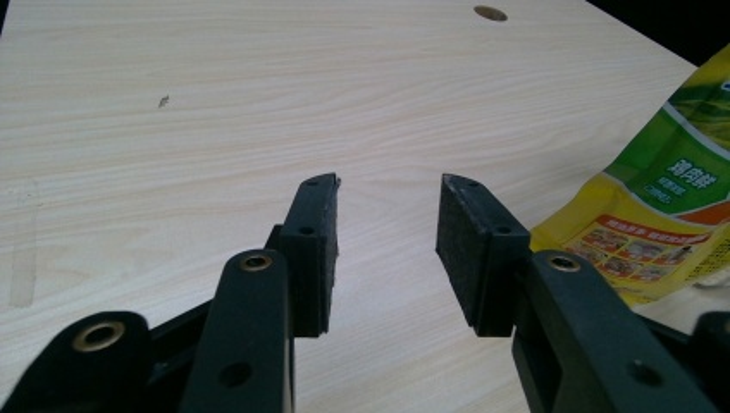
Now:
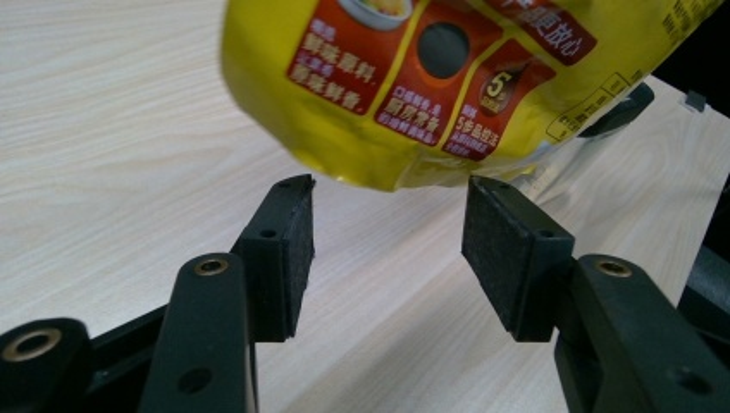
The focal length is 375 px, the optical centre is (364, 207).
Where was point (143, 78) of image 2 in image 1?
[392, 118]
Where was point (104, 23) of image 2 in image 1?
[363, 71]
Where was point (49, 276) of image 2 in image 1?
[352, 250]
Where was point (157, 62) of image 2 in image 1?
[400, 106]
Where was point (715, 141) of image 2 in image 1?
out of view
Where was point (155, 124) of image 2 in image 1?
[403, 155]
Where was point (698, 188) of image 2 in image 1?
out of view
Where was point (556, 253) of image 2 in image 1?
on the gripper
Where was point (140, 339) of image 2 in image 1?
on the gripper
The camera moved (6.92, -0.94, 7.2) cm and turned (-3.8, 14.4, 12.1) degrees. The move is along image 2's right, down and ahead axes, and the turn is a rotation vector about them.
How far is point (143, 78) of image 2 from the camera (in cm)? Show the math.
Same point in image 1: (392, 118)
Lens distortion: small
Without the rotation = (392, 118) rotated by (3.8, -14.4, -12.1) degrees = (274, 95)
Disparity in x = 274 - 143 = 131 px
Pixels from centre = 274 - 364 = -90 px
Depth = (focal length * move right - pixels from centre * move ahead) / disparity = (375 * 6.92 - (-90) * 7.2) / 131 = (2595 - (-648)) / 131 = 3243 / 131 = 24.8 cm
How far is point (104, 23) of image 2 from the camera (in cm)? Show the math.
Same point in image 1: (363, 71)
Lens distortion: small
Without the rotation = (363, 71) rotated by (3.8, -14.4, -12.1) degrees = (232, 49)
Disparity in x = 232 - 104 = 128 px
Pixels from centre = 232 - 364 = -132 px
Depth = (focal length * move right - pixels from centre * move ahead) / disparity = (375 * 6.92 - (-132) * 7.2) / 128 = (2595 - (-950.4)) / 128 = 3545.4 / 128 = 27.7 cm
